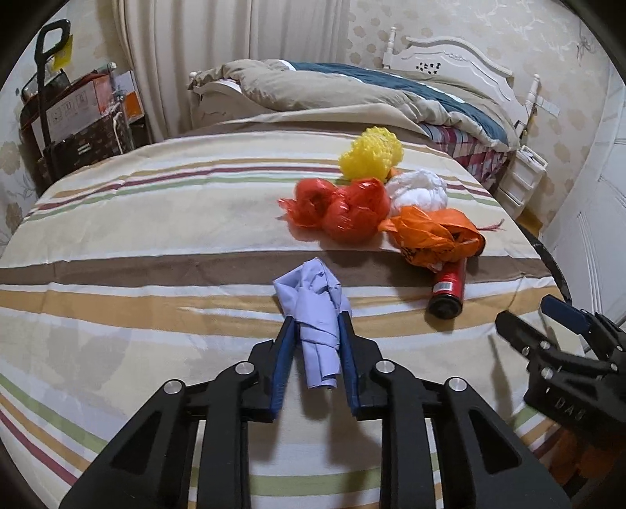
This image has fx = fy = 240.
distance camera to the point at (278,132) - 0.31 metres
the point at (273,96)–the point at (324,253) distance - 0.53 metres
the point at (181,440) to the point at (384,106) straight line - 0.45 metres
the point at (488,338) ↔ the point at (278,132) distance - 0.35 metres
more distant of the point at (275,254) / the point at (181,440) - the point at (275,254)
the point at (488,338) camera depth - 0.13 metres
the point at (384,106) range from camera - 0.33 metres
